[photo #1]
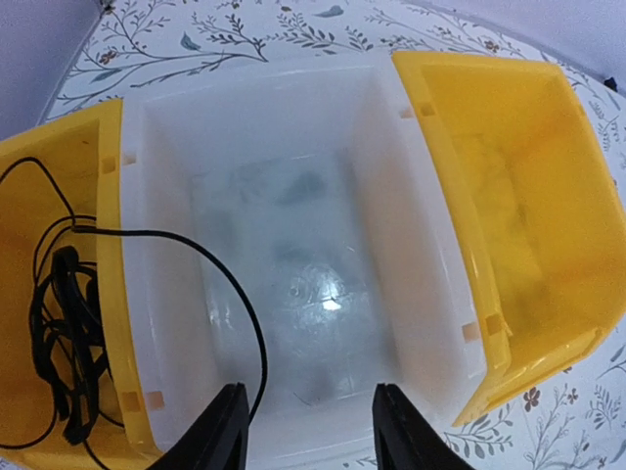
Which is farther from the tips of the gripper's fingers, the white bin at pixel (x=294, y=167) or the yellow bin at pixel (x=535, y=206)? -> The yellow bin
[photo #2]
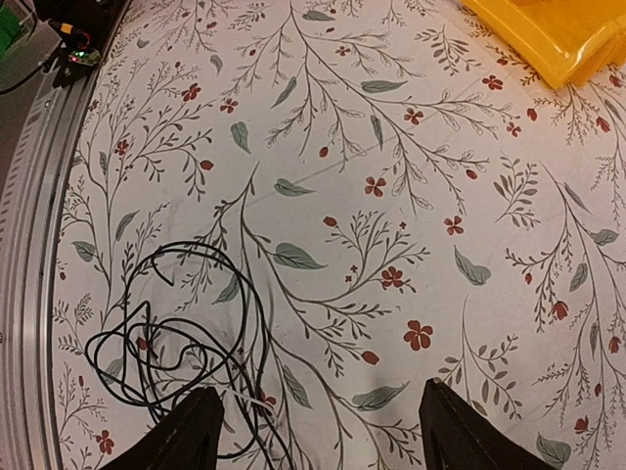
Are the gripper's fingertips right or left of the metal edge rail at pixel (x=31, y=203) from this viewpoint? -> Right
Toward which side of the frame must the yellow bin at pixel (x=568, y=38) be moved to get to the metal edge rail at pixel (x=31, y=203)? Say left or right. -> Left
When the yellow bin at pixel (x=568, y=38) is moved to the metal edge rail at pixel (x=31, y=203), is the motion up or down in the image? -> Down
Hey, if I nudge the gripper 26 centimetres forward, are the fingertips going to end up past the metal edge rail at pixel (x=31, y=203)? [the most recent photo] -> Yes
